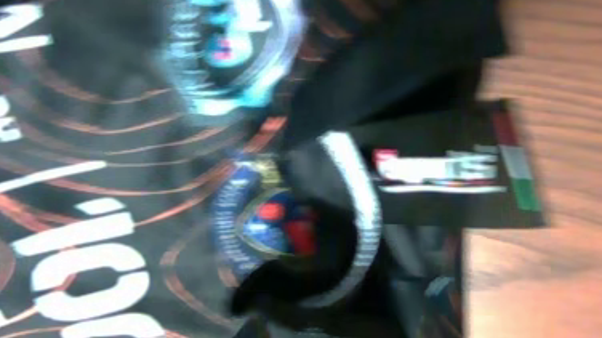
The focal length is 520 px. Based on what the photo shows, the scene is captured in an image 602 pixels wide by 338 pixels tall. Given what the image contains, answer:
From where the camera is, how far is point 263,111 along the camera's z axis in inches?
6.02

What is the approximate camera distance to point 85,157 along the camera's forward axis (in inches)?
6.98

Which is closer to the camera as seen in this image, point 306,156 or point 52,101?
point 306,156

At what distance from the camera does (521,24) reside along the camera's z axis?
0.502 ft

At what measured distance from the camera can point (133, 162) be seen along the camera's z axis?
0.175 metres

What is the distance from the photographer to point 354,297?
0.153 meters

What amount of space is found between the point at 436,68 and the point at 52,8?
4.60 inches

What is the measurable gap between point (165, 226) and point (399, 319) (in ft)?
0.276

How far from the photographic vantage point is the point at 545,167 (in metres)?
0.169

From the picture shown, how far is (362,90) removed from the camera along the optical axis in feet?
0.418

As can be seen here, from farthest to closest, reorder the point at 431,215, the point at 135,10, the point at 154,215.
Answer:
the point at 154,215
the point at 135,10
the point at 431,215

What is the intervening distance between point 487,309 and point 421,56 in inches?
4.57

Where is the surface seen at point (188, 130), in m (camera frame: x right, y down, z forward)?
(-0.035, -0.012, 0.165)

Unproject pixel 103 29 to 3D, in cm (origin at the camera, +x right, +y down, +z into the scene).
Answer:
(-5.9, -4.2, 16.0)

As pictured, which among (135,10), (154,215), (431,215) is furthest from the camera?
(154,215)

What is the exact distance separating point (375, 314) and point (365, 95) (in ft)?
0.218

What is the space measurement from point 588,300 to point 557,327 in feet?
0.053

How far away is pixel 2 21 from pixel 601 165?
197 millimetres

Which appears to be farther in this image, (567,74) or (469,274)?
(469,274)

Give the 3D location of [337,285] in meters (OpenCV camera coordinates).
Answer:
(0.011, 0.035, 0.154)

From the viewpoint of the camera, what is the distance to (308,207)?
158mm

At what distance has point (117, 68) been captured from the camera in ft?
0.535

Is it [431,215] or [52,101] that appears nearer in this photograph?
[431,215]
